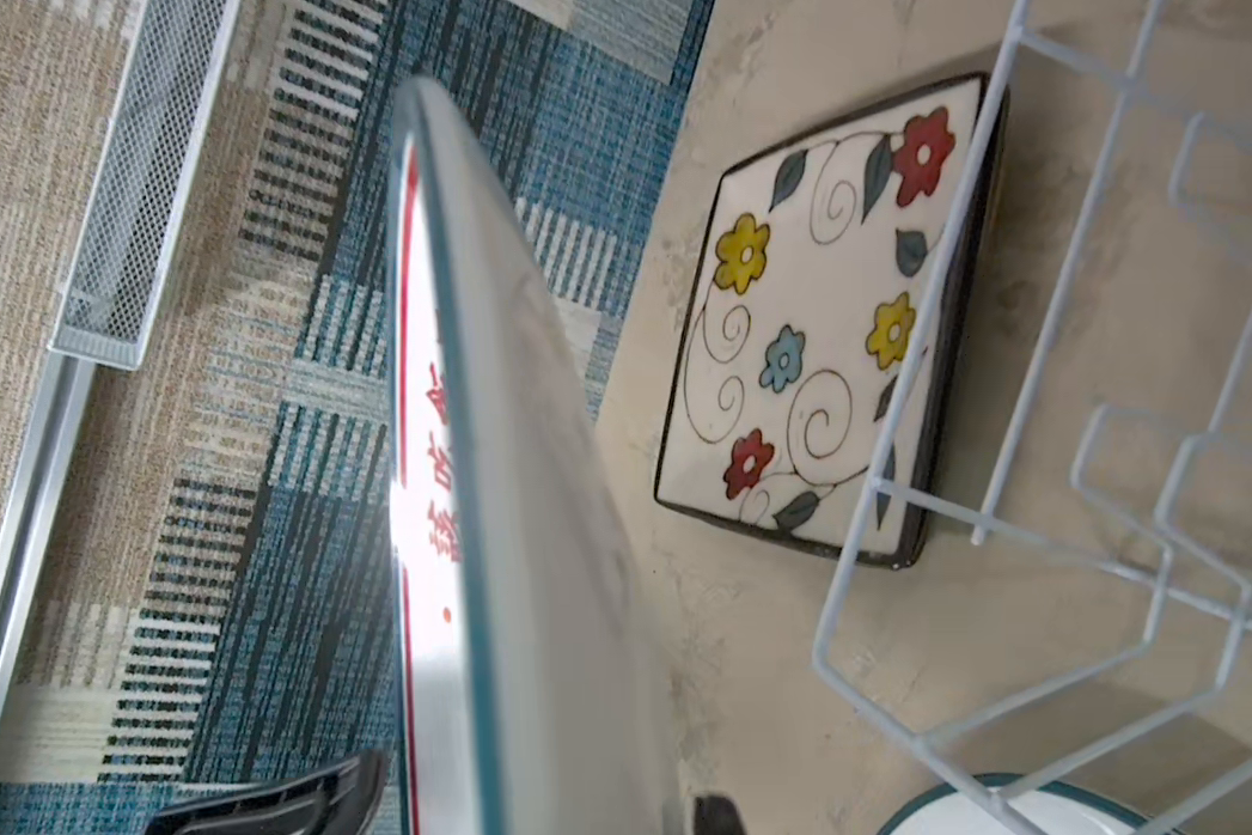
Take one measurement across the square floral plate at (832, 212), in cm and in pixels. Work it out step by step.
Physical span: about 21.4 cm
Edges: (777, 540), (867, 108)
Span in pixels = sqrt((867 - 777)^2 + (540 - 108)^2) = 441 px
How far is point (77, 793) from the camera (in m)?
0.65
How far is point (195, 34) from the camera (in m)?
0.55
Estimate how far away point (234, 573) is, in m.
0.67
